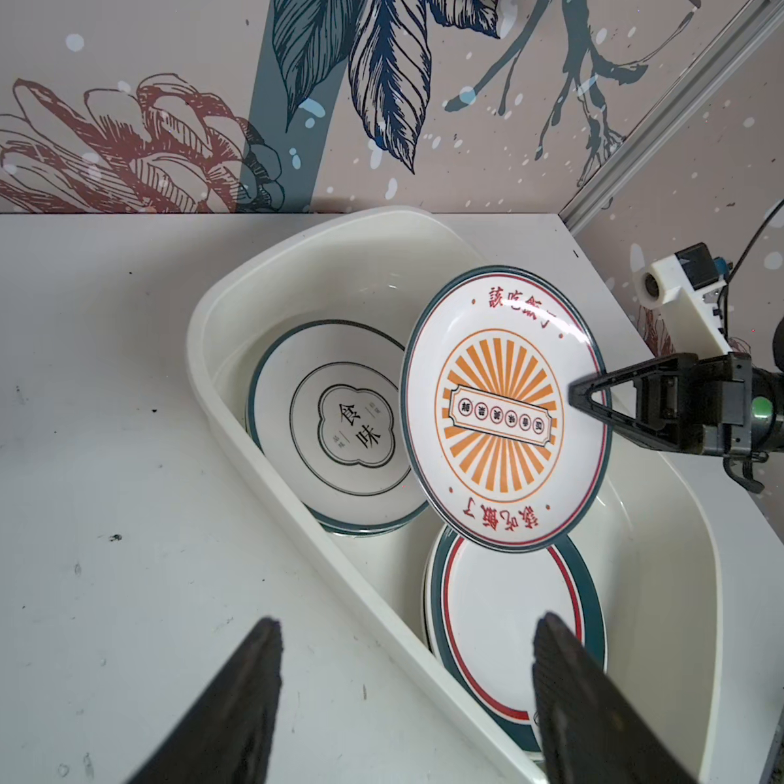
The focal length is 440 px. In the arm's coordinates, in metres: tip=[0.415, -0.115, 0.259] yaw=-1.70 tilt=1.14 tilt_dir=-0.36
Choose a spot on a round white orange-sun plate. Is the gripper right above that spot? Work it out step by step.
Round white orange-sun plate: pixel (507, 455)
Going straight down, the gripper lands at: (223, 694)
Error right in the picture ≈ 0.143 m
Error up in the picture ≈ 0.125 m
Picture right, in the arm's axes = (cos(yaw), sin(yaw)) = (cos(-1.70), sin(-1.70)) = (-0.129, -0.992)
Picture up, in the arm's axes = (-sin(yaw), cos(yaw)) = (0.992, -0.129)
Move = error right × picture right + error up × picture up = 0.143 × (-0.129, -0.992) + 0.125 × (0.992, -0.129) = (0.106, -0.158) m
Goal = tip + move = (0.415, -0.115) + (0.106, -0.158) = (0.521, -0.273) m
Distance to move = √(0.106² + (-0.158)²) = 0.190 m
Lined up (within 0.02 m)? 0.190 ≥ 0.02, so no
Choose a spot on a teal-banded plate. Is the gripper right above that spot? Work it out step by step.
Teal-banded plate: pixel (490, 592)
Going straight down, the gripper lands at: (223, 694)
Error right in the picture ≈ 0.203 m
Error up in the picture ≈ 0.069 m
Picture right, in the arm's axes = (cos(yaw), sin(yaw)) = (cos(-1.70), sin(-1.70)) = (-0.129, -0.992)
Picture up, in the arm's axes = (-sin(yaw), cos(yaw)) = (0.992, -0.129)
Move = error right × picture right + error up × picture up = 0.203 × (-0.129, -0.992) + 0.069 × (0.992, -0.129) = (0.042, -0.210) m
Goal = tip + move = (0.415, -0.115) + (0.042, -0.210) = (0.457, -0.325) m
Distance to move = √(0.042² + (-0.210)²) = 0.214 m
Lined up (within 0.02 m)? 0.214 ≥ 0.02, so no
